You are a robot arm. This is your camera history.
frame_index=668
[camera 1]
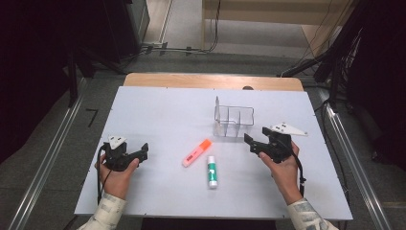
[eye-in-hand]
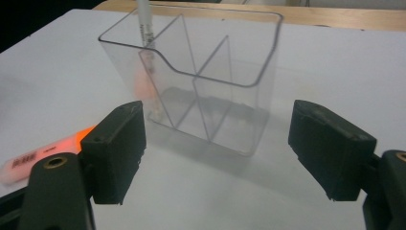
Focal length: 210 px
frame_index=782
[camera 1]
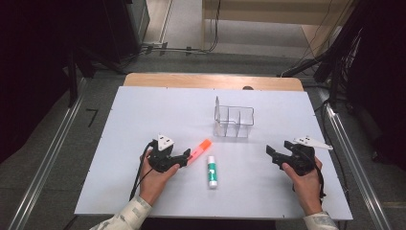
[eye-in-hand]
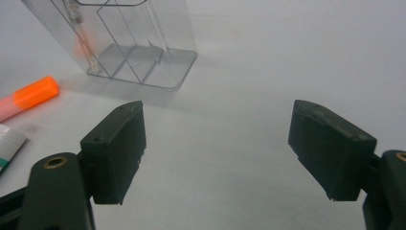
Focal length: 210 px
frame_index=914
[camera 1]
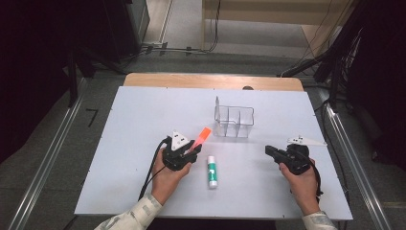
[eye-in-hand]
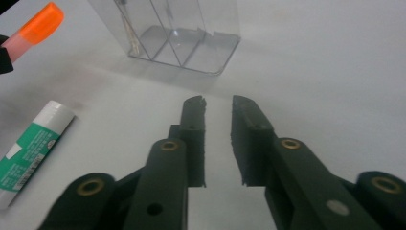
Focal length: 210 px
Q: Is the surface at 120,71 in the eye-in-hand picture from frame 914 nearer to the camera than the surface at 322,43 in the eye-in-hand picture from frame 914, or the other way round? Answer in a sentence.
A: When the surface at 322,43 in the eye-in-hand picture from frame 914 and the surface at 120,71 in the eye-in-hand picture from frame 914 are compared by distance to the camera, the closer is the surface at 322,43 in the eye-in-hand picture from frame 914.
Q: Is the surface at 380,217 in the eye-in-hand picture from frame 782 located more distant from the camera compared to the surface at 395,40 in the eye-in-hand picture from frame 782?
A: No
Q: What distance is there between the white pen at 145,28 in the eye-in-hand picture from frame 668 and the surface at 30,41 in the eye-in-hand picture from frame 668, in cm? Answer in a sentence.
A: The direct distance between the white pen at 145,28 in the eye-in-hand picture from frame 668 and the surface at 30,41 in the eye-in-hand picture from frame 668 works out to 39.8cm.
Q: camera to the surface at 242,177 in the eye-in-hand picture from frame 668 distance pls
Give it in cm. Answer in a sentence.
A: The surface at 242,177 in the eye-in-hand picture from frame 668 has a depth from the camera of 17.7cm.
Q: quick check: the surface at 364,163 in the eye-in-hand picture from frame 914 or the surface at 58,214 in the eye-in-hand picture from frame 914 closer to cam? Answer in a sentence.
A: The surface at 364,163 in the eye-in-hand picture from frame 914 and the surface at 58,214 in the eye-in-hand picture from frame 914 differ in depth, and the closer of them is the surface at 58,214 in the eye-in-hand picture from frame 914.
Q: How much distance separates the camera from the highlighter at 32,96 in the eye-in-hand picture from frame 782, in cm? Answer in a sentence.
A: The highlighter at 32,96 in the eye-in-hand picture from frame 782 appears at a camera distance of 21.9cm.
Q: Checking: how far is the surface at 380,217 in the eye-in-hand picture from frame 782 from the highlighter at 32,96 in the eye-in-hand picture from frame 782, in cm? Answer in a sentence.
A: The direct distance between the surface at 380,217 in the eye-in-hand picture from frame 782 and the highlighter at 32,96 in the eye-in-hand picture from frame 782 works out to 28.6cm.
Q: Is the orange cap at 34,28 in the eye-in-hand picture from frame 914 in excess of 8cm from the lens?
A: Yes
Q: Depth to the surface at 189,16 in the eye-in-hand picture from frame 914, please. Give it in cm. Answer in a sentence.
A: The surface at 189,16 in the eye-in-hand picture from frame 914 is at a depth of 15.2cm.
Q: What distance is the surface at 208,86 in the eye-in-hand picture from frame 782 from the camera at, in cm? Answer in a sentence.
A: The depth of the surface at 208,86 in the eye-in-hand picture from frame 782 is 20.2cm.
